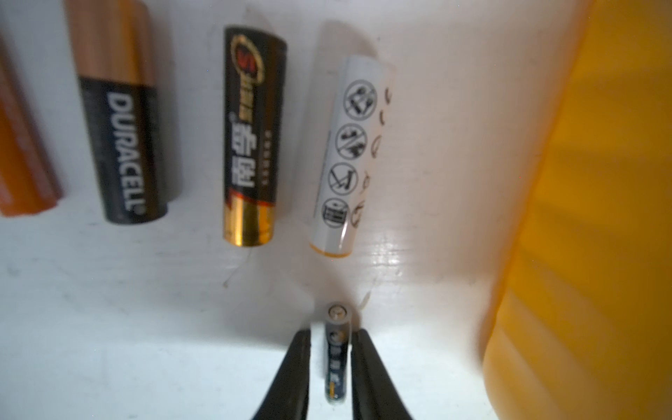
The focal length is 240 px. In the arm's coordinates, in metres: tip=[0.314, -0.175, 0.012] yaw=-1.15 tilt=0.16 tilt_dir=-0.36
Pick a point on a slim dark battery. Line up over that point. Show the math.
Slim dark battery: pixel (336, 364)
Spot straight below the gripper: (333, 339)
Offset right in the picture ≈ 0.000 m
Offset up in the picture ≈ -0.002 m
Picture right, in the arm's axes = (cos(yaw), sin(yaw)) = (cos(-1.15), sin(-1.15)) = (0.408, -0.913)
Picture up, in the arm's axes = (-sin(yaw), cos(yaw)) = (0.913, 0.408)
Move = offset right · picture right + offset up · picture up = 0.000 · (0.408, -0.913) + (-0.002) · (0.913, 0.408) = (-0.002, -0.001) m
New position = tip + move = (0.314, -0.175) + (-0.002, -0.001) = (0.312, -0.176) m
Length of the move = √((-0.002)² + (-0.001)²) = 0.002 m
Lined up to begin with (within 0.02 m)? 0.002 < 0.02, so yes
